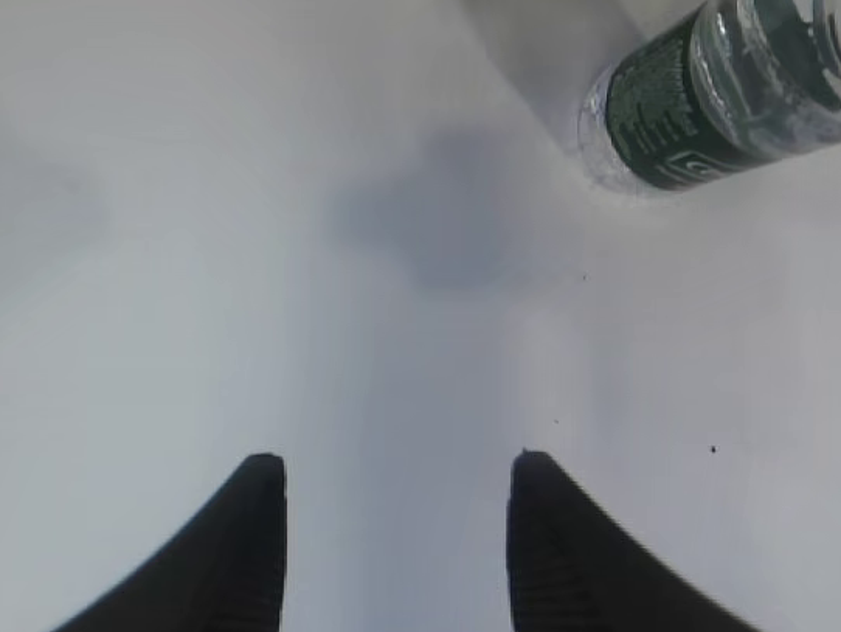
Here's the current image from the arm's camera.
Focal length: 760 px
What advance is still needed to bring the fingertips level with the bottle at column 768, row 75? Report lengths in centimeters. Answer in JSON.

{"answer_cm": 12.8}

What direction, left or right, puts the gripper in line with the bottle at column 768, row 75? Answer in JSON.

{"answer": "right"}

